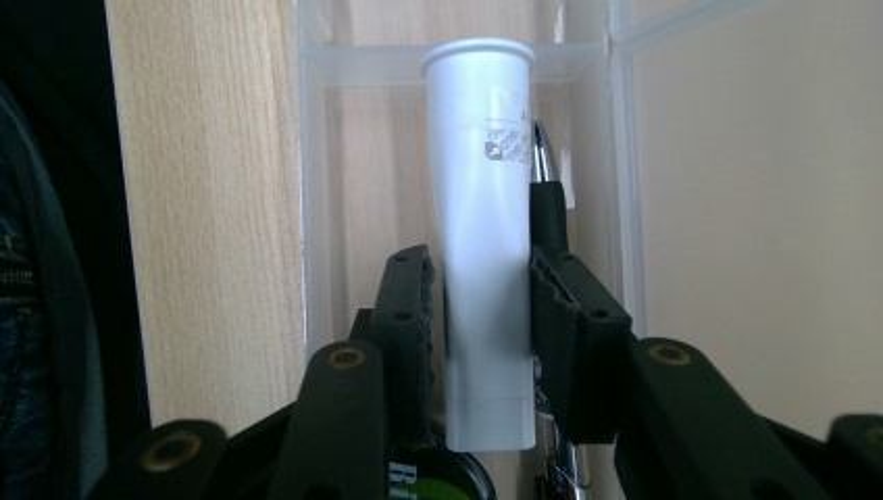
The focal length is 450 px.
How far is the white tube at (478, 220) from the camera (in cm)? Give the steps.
True size ≈ 7.6 cm
Edges: (477, 40), (480, 450)
Apparent size = √((480 - 477)² + (450 - 40)²) = 410 px
Depth = focal length · true size / apparent size = 450 · 7.6 / 410 = 8.3 cm
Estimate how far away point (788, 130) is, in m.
0.13
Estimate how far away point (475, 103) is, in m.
0.08
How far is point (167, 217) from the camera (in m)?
0.12
